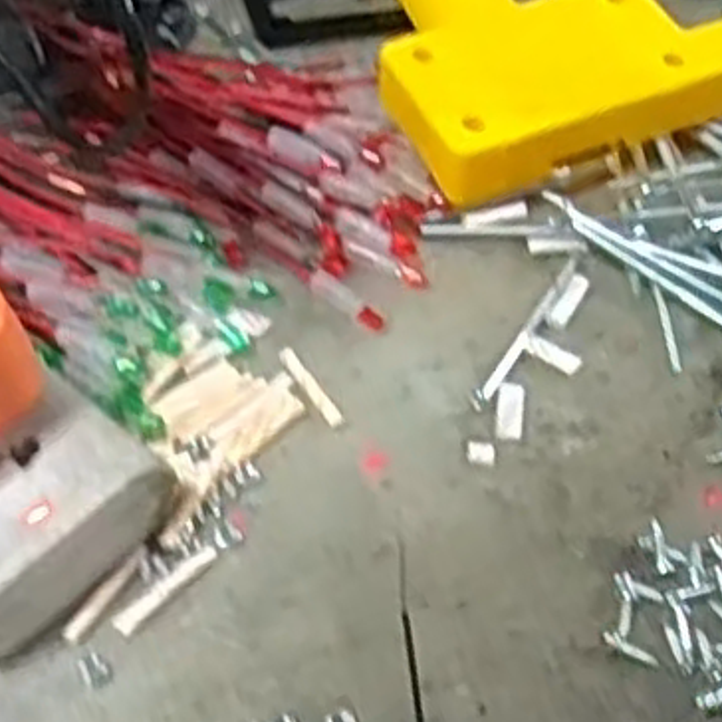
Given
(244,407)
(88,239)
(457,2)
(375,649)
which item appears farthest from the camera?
(457,2)

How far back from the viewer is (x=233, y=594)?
30.4 cm

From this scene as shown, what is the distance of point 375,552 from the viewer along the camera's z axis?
1.023ft

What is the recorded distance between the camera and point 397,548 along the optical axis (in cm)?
31.2

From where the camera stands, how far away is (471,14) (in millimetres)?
417

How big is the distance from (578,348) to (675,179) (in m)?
0.081

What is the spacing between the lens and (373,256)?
0.377 meters

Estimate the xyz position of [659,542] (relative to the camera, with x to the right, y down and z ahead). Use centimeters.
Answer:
(7.8, 4.7, 30.6)

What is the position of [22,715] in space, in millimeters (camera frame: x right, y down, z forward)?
(-80, 84, 282)

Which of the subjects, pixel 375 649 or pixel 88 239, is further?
pixel 88 239

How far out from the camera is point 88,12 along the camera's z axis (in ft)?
1.468

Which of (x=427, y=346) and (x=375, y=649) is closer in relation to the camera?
(x=375, y=649)

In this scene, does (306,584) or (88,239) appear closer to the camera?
(306,584)

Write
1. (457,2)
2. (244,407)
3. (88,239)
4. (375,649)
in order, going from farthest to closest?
(457,2) > (88,239) > (244,407) > (375,649)

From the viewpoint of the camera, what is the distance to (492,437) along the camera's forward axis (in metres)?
0.336

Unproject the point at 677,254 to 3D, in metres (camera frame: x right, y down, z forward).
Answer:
(0.101, -0.034, 0.378)

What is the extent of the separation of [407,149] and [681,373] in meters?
0.121

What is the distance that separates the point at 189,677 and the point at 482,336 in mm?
138

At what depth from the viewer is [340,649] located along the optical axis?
29.3cm

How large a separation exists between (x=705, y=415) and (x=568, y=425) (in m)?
0.041

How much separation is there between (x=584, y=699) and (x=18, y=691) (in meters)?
0.137

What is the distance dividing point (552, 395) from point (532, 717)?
0.102 m

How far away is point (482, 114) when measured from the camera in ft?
1.252
